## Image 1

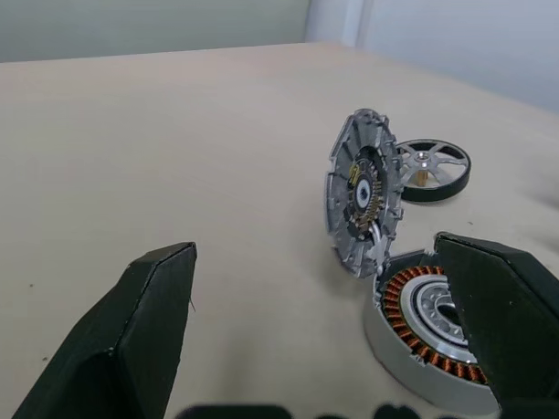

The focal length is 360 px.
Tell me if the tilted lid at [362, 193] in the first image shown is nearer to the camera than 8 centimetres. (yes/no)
no
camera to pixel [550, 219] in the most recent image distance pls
Looking through the camera, pixel [550, 219] in the most recent image is about 29.2 centimetres away.
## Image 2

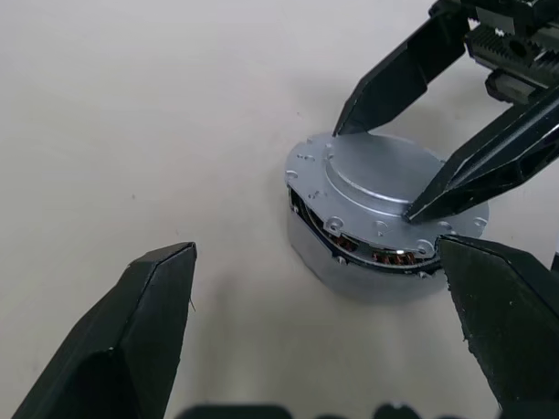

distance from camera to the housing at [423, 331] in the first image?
The distance between the lens and the housing at [423, 331] in the first image is 16.7 centimetres.
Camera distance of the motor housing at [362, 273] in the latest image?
From the lens, the motor housing at [362, 273] in the latest image is about 14.1 centimetres away.
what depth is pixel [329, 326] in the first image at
The distance between the camera and pixel [329, 326] in the first image comes out to 19.7 centimetres.
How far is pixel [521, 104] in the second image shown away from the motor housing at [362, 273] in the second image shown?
The real-world distance between pixel [521, 104] in the second image shown and the motor housing at [362, 273] in the second image shown is approximately 7.7 centimetres.
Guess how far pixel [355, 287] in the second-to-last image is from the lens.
Seen from the camera, pixel [355, 287] in the second-to-last image lies at a depth of 21.9 centimetres.
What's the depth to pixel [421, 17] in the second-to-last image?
From where the picture was taken, pixel [421, 17] in the second-to-last image is about 82.7 centimetres away.
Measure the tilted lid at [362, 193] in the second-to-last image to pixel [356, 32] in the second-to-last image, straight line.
The real-world distance between the tilted lid at [362, 193] in the second-to-last image and pixel [356, 32] in the second-to-last image is approximately 88.6 centimetres.
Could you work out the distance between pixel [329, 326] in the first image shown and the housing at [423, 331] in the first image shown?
Pixel [329, 326] in the first image shown and the housing at [423, 331] in the first image shown sit about 5.0 centimetres from each other.
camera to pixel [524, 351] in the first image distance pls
The range from the camera to pixel [524, 351] in the first image is 6.8 centimetres.
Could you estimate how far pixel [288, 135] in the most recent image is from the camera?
The z-distance from the camera to pixel [288, 135] in the most recent image is 21.3 centimetres.
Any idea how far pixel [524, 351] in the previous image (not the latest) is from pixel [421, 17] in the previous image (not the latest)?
Pixel [524, 351] in the previous image (not the latest) and pixel [421, 17] in the previous image (not the latest) are 93.1 centimetres apart.
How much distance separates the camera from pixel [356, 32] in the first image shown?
The distance from the camera to pixel [356, 32] in the first image shown is 93.2 centimetres.
